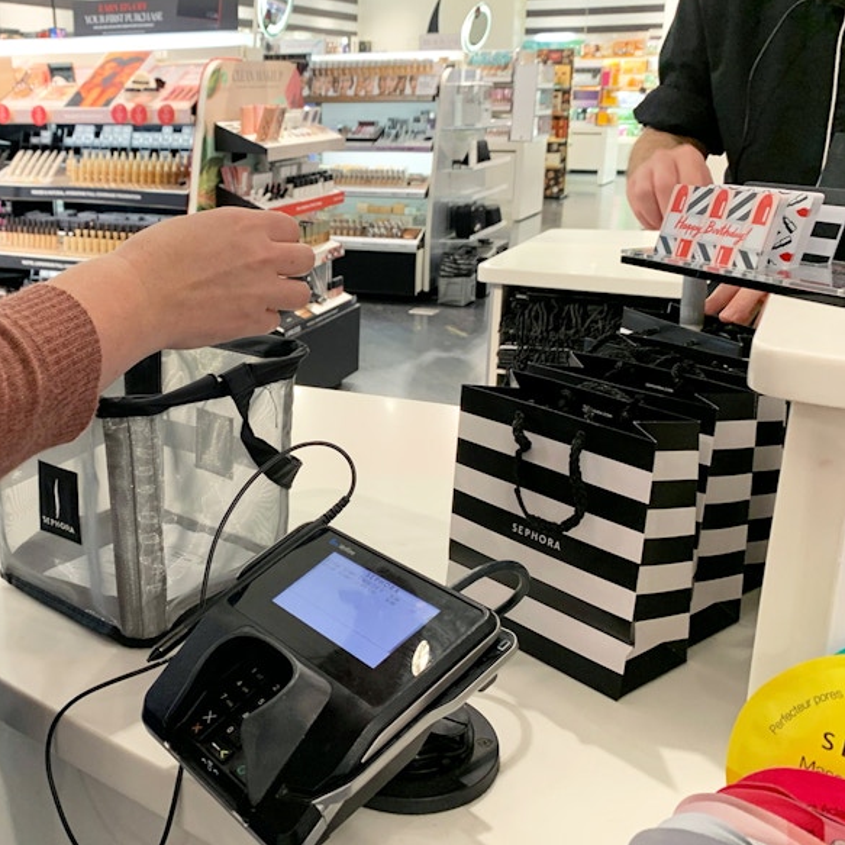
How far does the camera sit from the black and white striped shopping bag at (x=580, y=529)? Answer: 1119 millimetres
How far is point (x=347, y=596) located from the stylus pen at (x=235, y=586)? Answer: 96 millimetres
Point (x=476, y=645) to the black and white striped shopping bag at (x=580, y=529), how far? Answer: 193 millimetres
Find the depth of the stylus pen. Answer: 1083 millimetres
